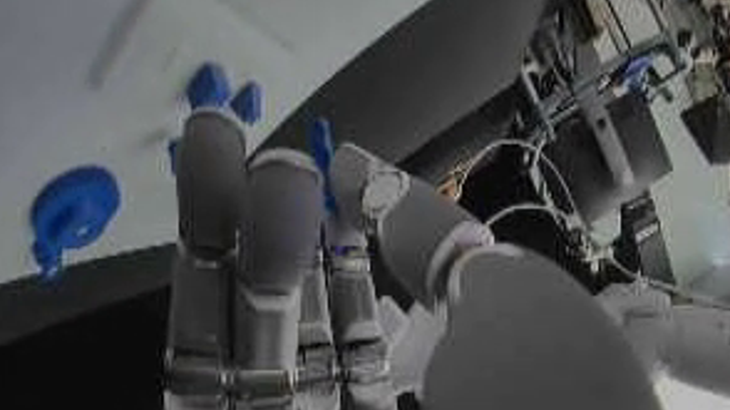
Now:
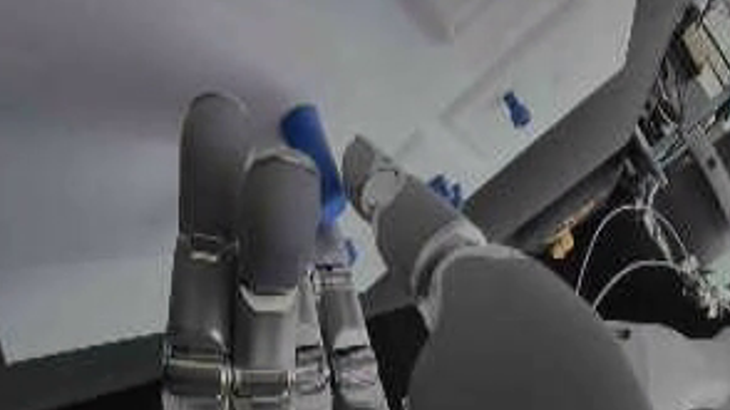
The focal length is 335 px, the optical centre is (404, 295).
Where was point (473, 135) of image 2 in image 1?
[257, 5]
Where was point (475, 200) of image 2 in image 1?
[305, 119]
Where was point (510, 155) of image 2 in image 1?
[340, 54]
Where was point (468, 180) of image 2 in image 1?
[278, 84]
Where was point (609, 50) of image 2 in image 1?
out of view
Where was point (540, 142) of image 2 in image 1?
[387, 46]
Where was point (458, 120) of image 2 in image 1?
out of view
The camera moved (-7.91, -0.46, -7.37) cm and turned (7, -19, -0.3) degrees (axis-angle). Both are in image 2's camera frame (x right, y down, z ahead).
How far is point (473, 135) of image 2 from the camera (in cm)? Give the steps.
In image 1: (257, 5)
Lens distortion: too large to triangulate
Depth ≈ 25.1 cm
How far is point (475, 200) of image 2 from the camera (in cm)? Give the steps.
In image 1: (305, 119)
Lens distortion: too large to triangulate
Depth ≈ 41.1 cm
